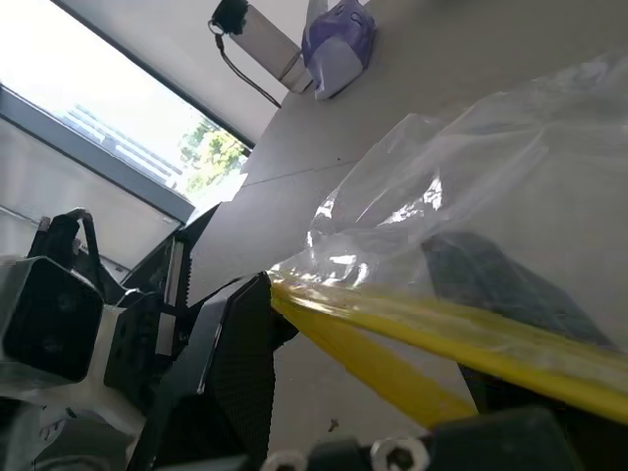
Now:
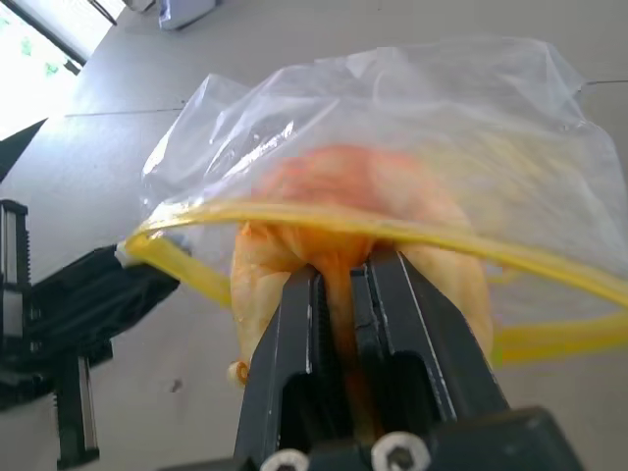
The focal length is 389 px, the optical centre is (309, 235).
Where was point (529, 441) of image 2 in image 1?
on the gripper
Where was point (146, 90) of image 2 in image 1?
[305, 154]
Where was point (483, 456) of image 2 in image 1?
on the gripper
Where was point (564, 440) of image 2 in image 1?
on the gripper
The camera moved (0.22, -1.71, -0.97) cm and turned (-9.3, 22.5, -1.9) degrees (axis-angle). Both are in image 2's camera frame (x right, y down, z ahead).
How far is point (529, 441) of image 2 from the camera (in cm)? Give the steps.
Match in image 1: it moves with the camera, so can't triangulate
Estimated depth: about 4.5 cm
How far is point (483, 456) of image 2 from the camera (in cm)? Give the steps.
Match in image 1: it moves with the camera, so can't triangulate
Estimated depth: about 4.5 cm
